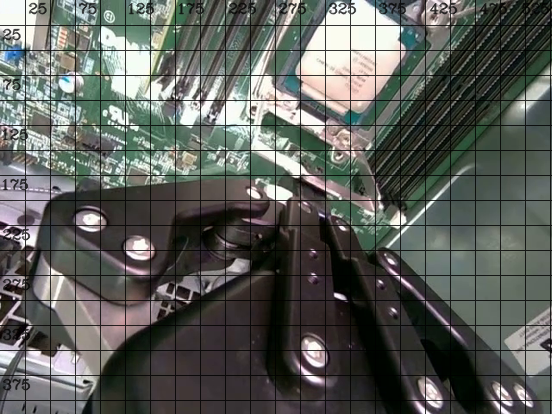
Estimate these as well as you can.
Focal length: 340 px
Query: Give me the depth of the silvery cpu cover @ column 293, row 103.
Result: 7.1 inches
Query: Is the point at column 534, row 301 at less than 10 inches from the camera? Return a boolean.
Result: true
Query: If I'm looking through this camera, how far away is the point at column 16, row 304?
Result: 7.9 inches
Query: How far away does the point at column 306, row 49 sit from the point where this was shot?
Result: 6.4 inches
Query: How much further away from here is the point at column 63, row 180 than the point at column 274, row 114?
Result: 1.6 inches
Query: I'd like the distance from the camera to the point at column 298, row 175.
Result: 6.0 inches
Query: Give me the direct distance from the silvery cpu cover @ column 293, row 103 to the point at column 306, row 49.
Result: 1.1 inches
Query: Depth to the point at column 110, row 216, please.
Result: 2.9 inches
